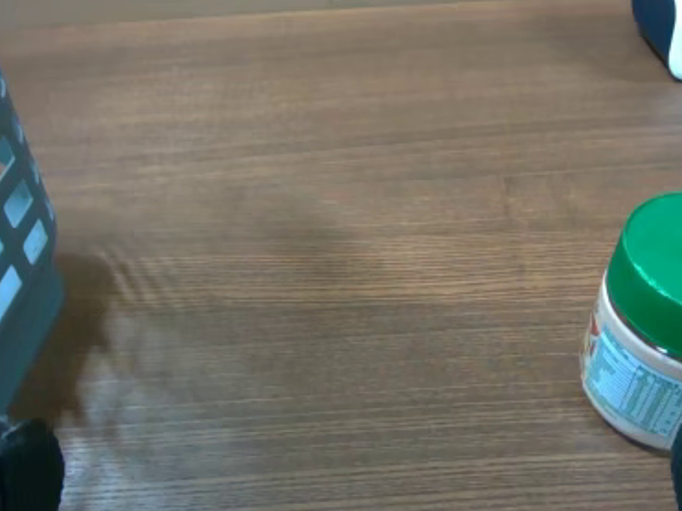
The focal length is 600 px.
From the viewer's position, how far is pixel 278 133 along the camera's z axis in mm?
430

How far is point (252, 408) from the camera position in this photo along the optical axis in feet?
0.887

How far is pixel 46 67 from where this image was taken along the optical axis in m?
0.546

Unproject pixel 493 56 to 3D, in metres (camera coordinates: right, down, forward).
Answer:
(0.127, -0.165, 0.482)

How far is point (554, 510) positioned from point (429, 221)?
17.2cm

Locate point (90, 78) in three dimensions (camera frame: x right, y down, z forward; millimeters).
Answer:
(-215, -154, 521)

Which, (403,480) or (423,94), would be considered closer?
(403,480)

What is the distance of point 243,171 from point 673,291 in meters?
0.282

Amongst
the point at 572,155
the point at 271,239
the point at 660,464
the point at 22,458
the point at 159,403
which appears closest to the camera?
the point at 22,458

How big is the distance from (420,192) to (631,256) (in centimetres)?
17.9

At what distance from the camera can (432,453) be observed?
0.810 ft

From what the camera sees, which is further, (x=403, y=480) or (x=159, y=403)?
(x=159, y=403)

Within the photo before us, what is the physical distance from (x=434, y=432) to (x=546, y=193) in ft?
0.571

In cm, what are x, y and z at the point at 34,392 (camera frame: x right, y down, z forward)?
(-14.5, 6.5, 29.0)

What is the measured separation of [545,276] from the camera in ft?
1.011

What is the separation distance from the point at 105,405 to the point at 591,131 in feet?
1.108

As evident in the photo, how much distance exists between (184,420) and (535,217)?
217 millimetres

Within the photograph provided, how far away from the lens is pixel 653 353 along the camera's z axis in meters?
0.200

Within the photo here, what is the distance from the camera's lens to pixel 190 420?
10.64 inches

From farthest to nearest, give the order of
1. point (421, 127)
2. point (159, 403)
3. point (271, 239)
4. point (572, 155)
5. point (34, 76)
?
1. point (34, 76)
2. point (421, 127)
3. point (572, 155)
4. point (271, 239)
5. point (159, 403)

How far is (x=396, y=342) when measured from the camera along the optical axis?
288 millimetres

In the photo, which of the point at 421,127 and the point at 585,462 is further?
the point at 421,127

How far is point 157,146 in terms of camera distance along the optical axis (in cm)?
43.4
